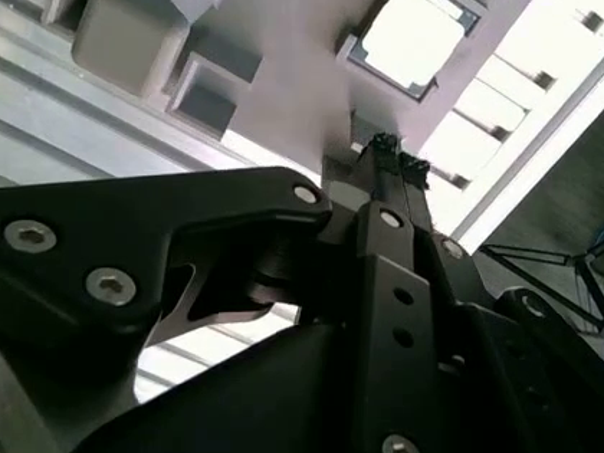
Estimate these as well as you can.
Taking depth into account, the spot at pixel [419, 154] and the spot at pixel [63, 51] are 21.8 cm apart.
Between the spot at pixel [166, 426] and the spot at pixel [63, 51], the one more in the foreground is the spot at pixel [166, 426].
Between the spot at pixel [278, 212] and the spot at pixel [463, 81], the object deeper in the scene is the spot at pixel [463, 81].
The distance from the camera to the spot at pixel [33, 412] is 6.9 cm.
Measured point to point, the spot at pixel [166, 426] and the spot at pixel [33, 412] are 1.7 cm apart.
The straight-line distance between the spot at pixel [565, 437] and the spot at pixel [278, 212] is 5.9 cm.
